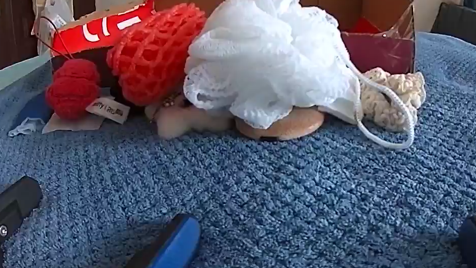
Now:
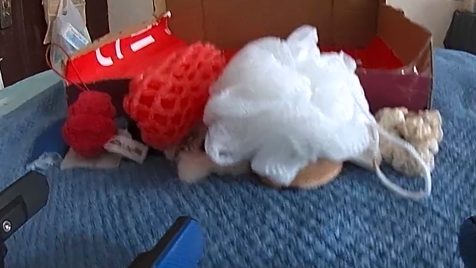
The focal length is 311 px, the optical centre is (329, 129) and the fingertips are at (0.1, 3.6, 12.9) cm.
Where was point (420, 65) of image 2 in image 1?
[402, 29]
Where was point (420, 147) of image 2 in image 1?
[402, 98]
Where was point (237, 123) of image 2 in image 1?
[217, 66]
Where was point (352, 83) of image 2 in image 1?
[333, 35]
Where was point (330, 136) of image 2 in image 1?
[311, 77]
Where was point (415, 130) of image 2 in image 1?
[397, 84]
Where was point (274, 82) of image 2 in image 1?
[255, 26]
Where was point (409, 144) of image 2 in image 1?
[391, 90]
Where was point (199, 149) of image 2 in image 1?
[179, 104]
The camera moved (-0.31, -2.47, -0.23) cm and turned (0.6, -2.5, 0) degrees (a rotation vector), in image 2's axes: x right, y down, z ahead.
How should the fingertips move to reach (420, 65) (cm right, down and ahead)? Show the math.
Same point in image 1: (402, 29)
Lens distortion: small
Corrected for the turn = (402, 29) rotated by (-0.6, 2.5, 0) degrees = (416, 31)
Disparity in y = 31 - 65 = -34 px
Pixels from centre = 31 - 129 = -98 px
Depth = (focal length × move down - pixels from centre × move ahead) / disparity = (311 × (-2.47) - (-98) × (-0.23)) / (-34) = (-768.17 - 22.54) / (-34) = -790.71 / (-34) = 23.3 cm
Right of the camera ≈ 7.1 cm
Down from the camera ≈ -5.1 cm
From the fingertips = (right, down, depth) - fingertips = (7.1, -5.1, 23.3) - (0.1, 3.6, 12.9) = (7.0, -8.7, 10.4) cm
Is that point where the fingertips would close? no
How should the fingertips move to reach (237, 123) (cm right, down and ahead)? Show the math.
Same point in image 1: (217, 66)
Lens distortion: small
Corrected for the turn = (217, 66) rotated by (-0.6, 2.5, 0) degrees = (232, 70)
Disparity in y = 70 - 123 = -53 px
Pixels from centre = 70 - 129 = -59 px
Depth = (focal length × move down - pixels from centre × move ahead) / disparity = (311 × (-2.47) - (-59) × (-0.23)) / (-53) = (-768.17 - 13.57) / (-53) = -781.74 / (-53) = 14.7 cm
Right of the camera = (x - centre x) × depth / focal length = (237 - 329) × 14.7 / 311 = -4.3 cm
Down from the camera = (y - centre y) × depth / focal length = (123 - 129) × 14.7 / 311 = -0.3 cm
From the fingertips = (right, down, depth) - fingertips = (-4.3, -0.3, 14.7) - (0.1, 3.6, 12.9) = (-4.4, -3.9, 1.8) cm
Is that point where the fingertips would close? no
